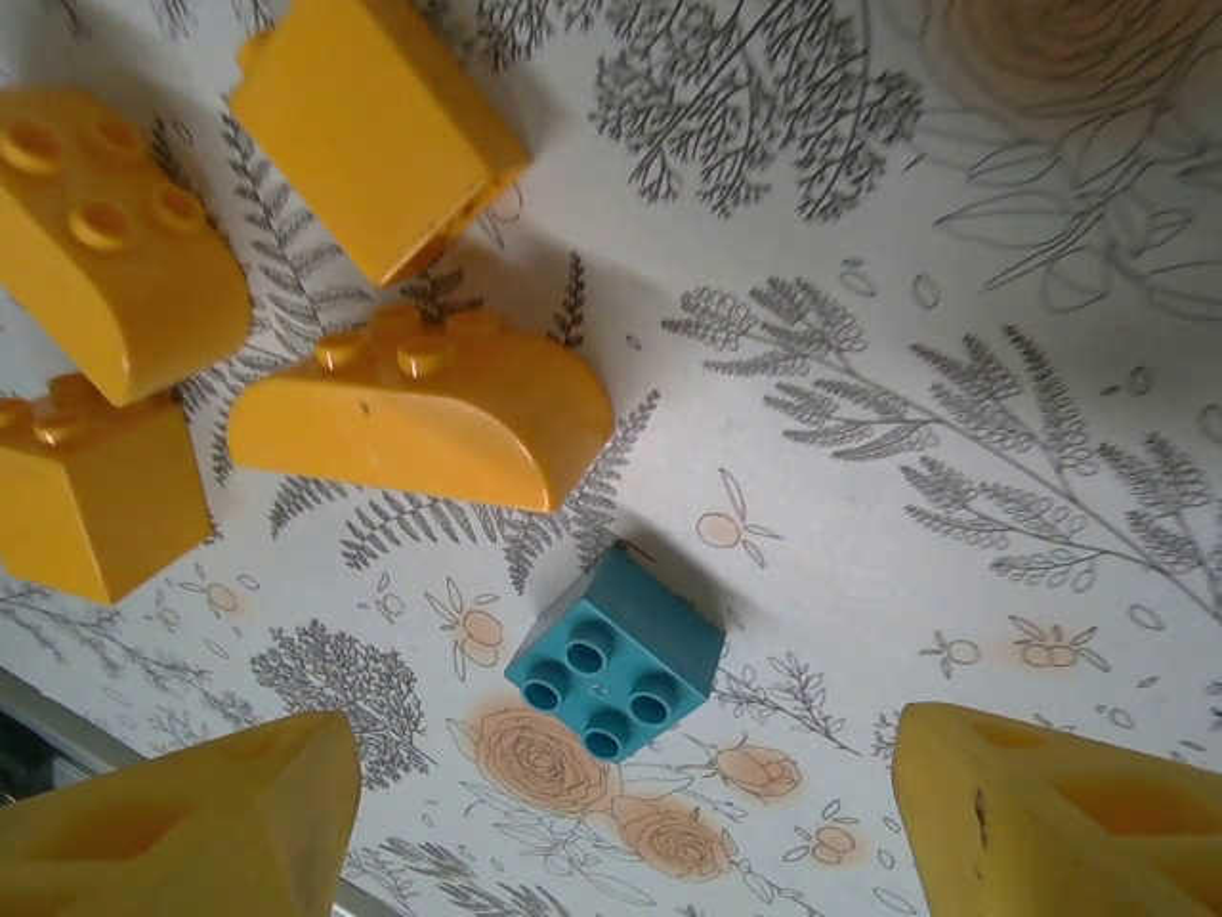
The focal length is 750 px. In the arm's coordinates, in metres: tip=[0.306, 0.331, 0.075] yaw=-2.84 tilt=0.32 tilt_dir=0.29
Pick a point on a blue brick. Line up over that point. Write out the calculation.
Blue brick: pixel (615, 656)
Where the gripper would land: (717, 514)
Offset right in the picture ~ -0.016 m
Offset up in the picture ~ -0.023 m
Picture right, in the arm's axes = (cos(yaw), sin(yaw)) = (cos(-2.84), sin(-2.84)) = (-0.955, -0.297)
Picture up, in the arm's axes = (-sin(yaw), cos(yaw)) = (0.297, -0.955)
Move = offset right * picture right + offset up * picture up = -0.016 * (-0.955, -0.297) + (-0.023) * (0.297, -0.955) = (0.008, 0.027) m
New position = tip + move = (0.306, 0.331) + (0.008, 0.027) = (0.314, 0.358) m
Distance to move = sqrt(0.008**2 + 0.027**2) = 0.028 m
Already lined up (within 0.02 m)? 0.028 >= 0.02, so no
